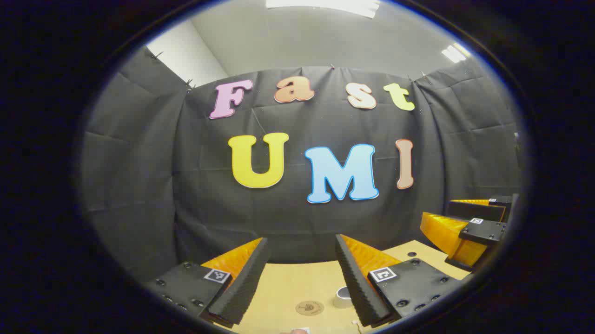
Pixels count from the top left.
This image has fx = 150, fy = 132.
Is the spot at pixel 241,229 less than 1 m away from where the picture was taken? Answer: yes
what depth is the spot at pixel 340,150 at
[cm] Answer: 67.1 cm
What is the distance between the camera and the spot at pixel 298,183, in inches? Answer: 26.1 in
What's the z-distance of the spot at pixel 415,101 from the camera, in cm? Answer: 66.6 cm
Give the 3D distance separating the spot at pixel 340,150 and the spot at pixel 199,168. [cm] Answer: 72.0 cm
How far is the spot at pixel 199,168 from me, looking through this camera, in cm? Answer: 65.8 cm
